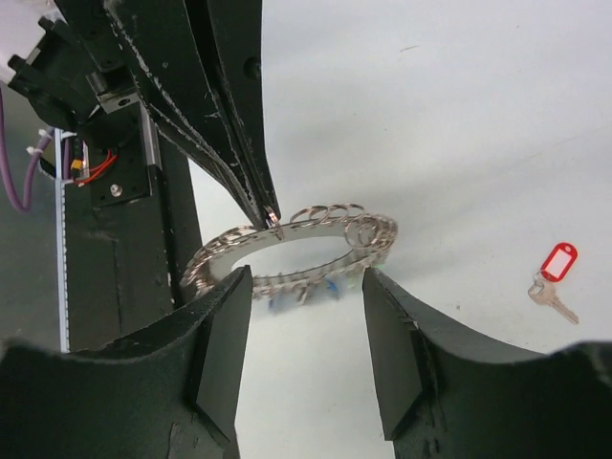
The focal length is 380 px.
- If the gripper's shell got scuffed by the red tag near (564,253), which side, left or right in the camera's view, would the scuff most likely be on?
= right
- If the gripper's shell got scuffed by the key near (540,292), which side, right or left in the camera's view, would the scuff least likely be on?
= left
